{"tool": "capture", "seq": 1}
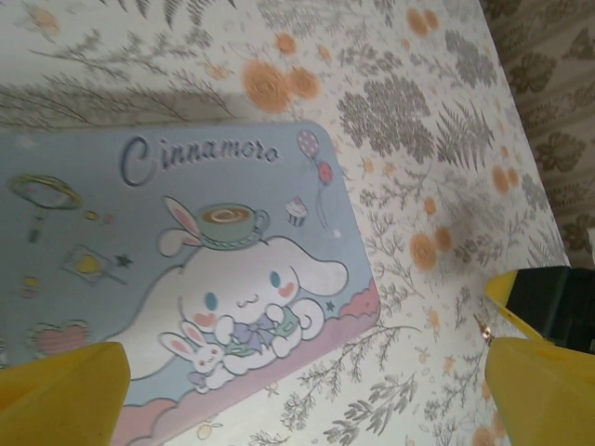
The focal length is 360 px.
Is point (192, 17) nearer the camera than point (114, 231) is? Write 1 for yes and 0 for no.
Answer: 0
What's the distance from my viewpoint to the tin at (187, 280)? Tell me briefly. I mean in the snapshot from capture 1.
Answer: 16 cm, roughly.
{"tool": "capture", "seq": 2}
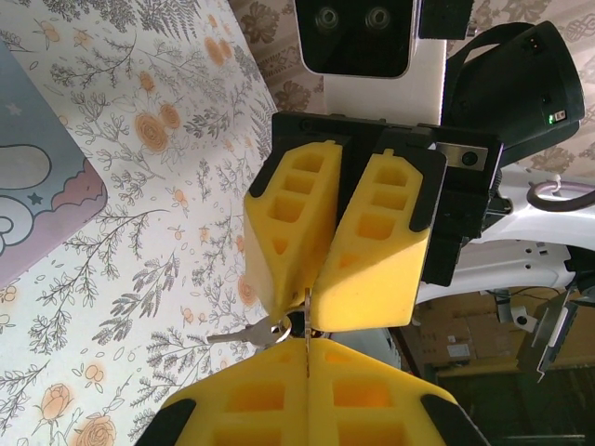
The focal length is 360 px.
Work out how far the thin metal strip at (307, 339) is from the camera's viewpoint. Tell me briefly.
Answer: The thin metal strip at (307, 339) sits about 9 cm away.
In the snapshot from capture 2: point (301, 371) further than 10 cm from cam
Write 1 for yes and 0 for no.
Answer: 0
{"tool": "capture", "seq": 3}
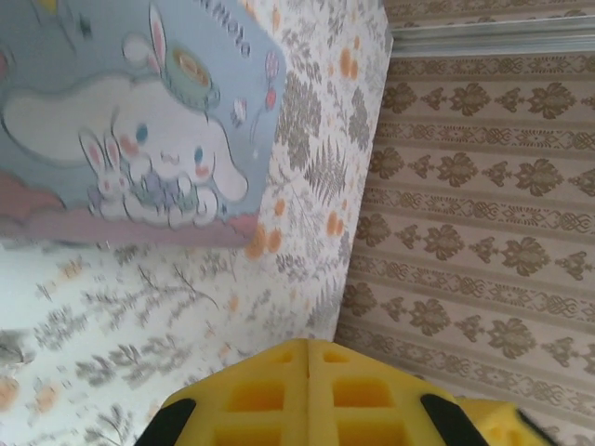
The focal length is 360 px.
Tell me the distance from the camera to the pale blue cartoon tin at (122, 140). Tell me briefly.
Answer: About 14 cm from the camera.
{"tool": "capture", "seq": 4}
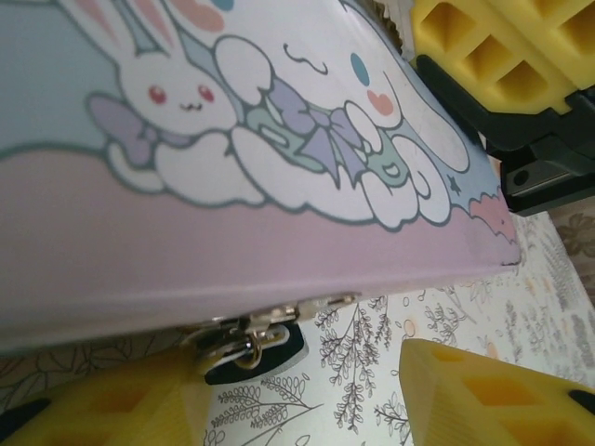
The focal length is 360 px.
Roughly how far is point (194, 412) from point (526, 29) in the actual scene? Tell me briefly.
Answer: Approximately 11 cm.
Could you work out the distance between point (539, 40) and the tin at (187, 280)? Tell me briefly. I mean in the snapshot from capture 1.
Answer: I get 69 cm.
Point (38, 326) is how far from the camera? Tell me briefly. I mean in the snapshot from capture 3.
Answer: The camera is 20 cm from point (38, 326).
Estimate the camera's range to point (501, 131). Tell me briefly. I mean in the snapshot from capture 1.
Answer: It's 53 cm away.
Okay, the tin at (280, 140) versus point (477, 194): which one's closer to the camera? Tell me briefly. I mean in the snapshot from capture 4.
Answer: the tin at (280, 140)
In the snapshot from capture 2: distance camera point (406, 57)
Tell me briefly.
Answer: Point (406, 57) sits about 13 cm away.
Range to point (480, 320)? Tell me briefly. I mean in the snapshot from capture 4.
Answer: Approximately 24 cm.
